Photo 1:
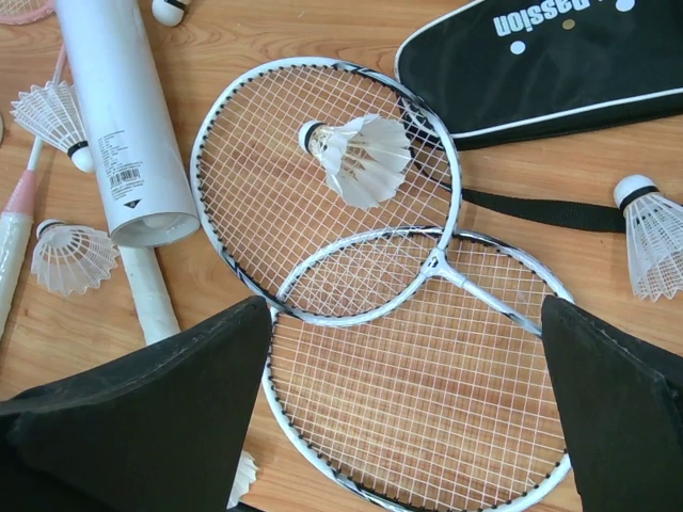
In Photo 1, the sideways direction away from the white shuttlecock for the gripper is left.
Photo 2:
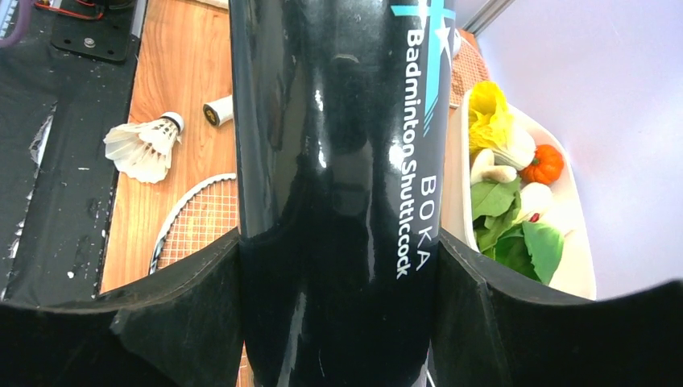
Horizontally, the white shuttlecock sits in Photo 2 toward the left.
